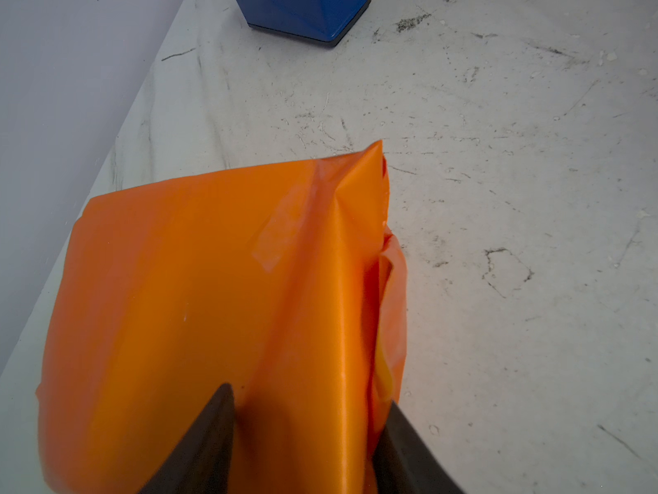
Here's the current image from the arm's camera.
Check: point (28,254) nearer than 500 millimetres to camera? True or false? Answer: True.
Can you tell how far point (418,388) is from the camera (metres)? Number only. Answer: 0.148
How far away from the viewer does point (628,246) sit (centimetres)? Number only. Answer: 14.4
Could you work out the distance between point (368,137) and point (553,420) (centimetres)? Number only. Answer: 18.5
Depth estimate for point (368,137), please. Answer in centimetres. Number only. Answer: 21.6
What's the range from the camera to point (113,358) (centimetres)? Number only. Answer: 11.2
